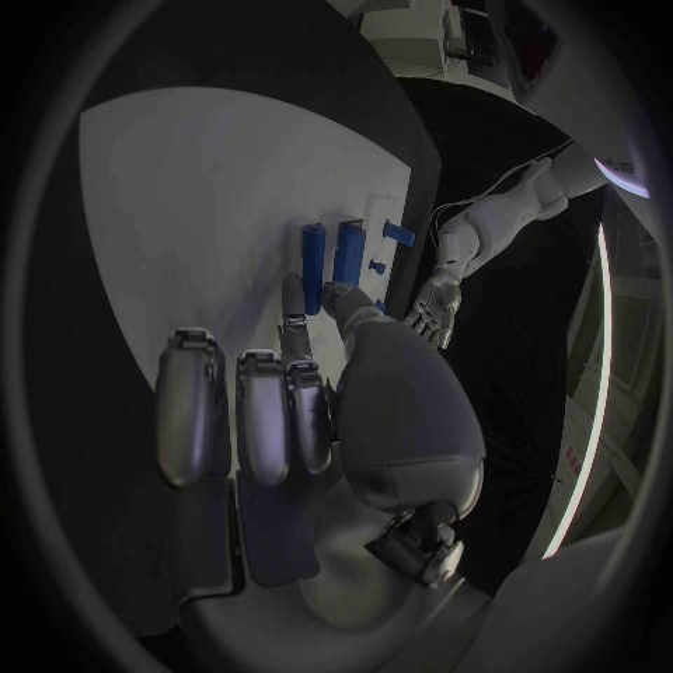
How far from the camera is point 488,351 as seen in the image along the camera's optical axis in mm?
754

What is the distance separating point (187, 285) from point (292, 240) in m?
0.079

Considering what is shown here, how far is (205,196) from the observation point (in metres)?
0.073

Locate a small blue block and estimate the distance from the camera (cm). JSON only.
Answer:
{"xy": [311, 262], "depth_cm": 12.5}

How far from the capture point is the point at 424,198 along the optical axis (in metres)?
0.417

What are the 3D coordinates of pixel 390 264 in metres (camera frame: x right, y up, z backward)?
(0.111, 0.109, -0.338)

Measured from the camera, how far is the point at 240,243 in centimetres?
10.1

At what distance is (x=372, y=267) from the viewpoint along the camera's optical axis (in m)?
0.249

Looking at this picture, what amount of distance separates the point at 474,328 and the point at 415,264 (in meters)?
0.487

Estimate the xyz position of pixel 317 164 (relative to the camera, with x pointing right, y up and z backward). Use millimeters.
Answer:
(-11, 106, -122)

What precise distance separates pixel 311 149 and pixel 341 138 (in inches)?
1.51

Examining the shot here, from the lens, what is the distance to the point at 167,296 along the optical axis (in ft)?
0.244

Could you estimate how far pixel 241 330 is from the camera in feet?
0.412

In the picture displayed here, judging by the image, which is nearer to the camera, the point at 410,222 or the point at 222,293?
the point at 222,293

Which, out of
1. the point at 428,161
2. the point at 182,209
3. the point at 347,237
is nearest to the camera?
the point at 182,209

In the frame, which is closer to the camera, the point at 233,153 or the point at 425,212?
the point at 233,153

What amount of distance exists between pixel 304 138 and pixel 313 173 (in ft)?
0.075

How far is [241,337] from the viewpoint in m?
0.128
